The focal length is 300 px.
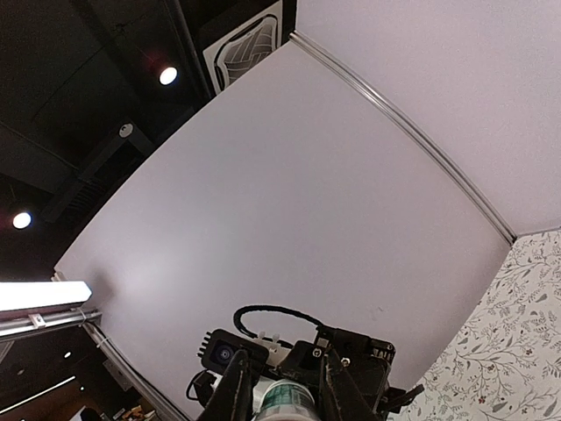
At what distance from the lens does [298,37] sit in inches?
32.87

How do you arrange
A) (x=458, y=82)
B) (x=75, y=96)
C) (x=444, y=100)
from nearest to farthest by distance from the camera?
1. (x=458, y=82)
2. (x=444, y=100)
3. (x=75, y=96)

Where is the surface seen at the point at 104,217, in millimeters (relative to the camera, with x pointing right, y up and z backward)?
(-492, -26, -733)

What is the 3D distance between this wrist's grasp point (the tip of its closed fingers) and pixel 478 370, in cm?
62.8

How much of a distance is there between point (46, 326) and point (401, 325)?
0.841m

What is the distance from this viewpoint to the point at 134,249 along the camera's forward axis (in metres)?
0.719

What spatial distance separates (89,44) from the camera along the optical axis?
1857 mm

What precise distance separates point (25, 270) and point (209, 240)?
10.984ft

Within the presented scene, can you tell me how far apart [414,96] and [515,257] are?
1.714ft

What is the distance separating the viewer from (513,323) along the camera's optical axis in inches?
18.95

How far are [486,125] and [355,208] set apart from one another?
1.296 ft

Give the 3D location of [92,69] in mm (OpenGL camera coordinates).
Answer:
(-1657, 1214, -2063)

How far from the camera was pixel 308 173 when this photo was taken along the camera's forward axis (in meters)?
0.770

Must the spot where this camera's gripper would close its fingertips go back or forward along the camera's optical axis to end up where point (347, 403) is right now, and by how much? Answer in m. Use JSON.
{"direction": "back", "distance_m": 0.033}

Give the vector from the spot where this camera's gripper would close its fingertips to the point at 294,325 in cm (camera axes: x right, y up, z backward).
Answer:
(3.1, -23.4, -59.9)

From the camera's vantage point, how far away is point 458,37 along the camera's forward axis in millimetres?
459

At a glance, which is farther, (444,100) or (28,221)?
(28,221)

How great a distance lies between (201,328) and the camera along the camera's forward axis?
68.3 cm

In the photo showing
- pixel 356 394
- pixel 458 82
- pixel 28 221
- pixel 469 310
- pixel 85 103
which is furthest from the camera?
pixel 85 103

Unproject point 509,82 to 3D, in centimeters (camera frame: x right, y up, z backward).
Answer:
(45.4, 25.0, -43.8)

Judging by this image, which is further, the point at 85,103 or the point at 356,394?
the point at 85,103

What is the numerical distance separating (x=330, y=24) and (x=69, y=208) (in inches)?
129.24

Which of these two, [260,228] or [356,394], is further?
[260,228]

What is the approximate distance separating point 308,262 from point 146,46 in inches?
106.22

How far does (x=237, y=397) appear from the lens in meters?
0.065

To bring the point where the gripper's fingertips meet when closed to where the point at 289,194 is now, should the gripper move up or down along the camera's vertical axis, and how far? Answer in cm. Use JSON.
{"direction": "up", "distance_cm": 8.8}

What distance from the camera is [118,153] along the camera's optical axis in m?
2.878
